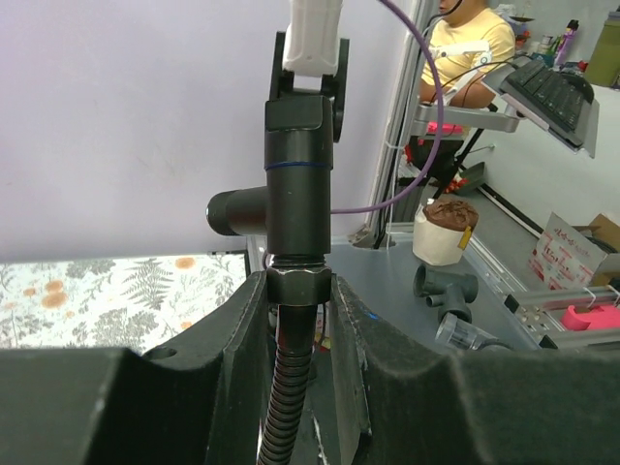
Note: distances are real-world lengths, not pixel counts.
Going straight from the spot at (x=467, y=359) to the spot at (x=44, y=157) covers eighty-three centimetres.
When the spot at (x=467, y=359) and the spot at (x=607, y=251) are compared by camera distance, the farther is the spot at (x=607, y=251).
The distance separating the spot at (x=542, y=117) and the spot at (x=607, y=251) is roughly one hundred seventy-one centimetres.
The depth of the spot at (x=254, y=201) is sixteen centimetres.
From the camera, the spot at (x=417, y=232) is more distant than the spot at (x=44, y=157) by eighteen centimetres.
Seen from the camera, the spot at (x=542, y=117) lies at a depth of fifty-four centimetres.
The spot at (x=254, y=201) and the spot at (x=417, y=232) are seventy-six centimetres apart.
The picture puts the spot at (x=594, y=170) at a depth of two hundred twenty centimetres.
